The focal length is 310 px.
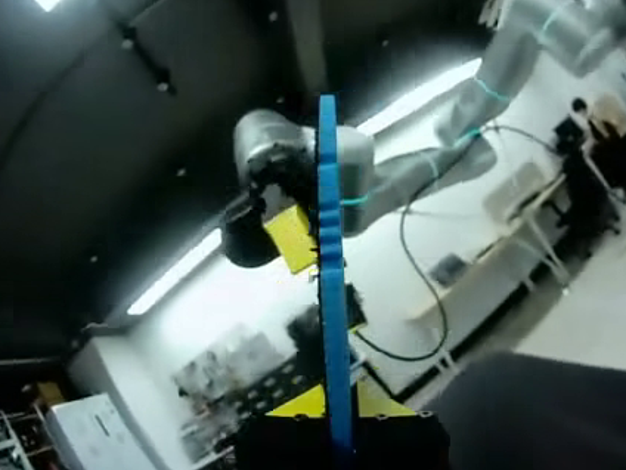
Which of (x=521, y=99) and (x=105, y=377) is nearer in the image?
(x=105, y=377)

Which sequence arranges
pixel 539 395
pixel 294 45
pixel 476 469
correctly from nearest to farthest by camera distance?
pixel 476 469 < pixel 539 395 < pixel 294 45

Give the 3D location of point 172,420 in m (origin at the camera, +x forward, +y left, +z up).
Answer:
(2.884, 1.706, -2.071)

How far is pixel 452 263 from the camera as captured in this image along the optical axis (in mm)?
2723

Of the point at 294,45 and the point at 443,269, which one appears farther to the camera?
the point at 443,269

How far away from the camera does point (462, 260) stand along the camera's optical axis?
8.901 ft

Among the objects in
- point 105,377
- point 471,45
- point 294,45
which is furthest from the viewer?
point 471,45

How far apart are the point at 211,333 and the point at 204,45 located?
2.81 metres

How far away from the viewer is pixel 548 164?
3148 millimetres

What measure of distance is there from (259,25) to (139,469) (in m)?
4.09

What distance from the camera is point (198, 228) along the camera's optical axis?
3.18 metres

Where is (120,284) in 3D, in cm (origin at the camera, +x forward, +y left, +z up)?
(311.6, 226.8, -51.0)

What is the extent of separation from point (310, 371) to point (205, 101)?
2.58 meters

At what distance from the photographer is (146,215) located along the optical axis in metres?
3.17

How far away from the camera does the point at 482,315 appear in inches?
112.49

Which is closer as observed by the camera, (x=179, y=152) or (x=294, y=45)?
(x=294, y=45)

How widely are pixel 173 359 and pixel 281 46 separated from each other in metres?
3.43

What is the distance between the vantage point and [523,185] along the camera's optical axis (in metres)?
3.14

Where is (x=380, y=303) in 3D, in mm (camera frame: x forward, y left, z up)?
(2973, -659, -675)

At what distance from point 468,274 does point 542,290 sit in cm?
100.0

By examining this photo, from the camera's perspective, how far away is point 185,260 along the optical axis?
9.432ft

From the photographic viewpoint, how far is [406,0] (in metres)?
2.68

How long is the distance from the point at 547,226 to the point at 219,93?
3749mm
